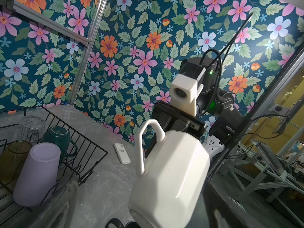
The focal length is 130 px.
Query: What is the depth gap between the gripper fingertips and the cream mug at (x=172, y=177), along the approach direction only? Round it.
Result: 4 cm
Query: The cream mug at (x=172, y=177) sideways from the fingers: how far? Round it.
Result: 4 cm right
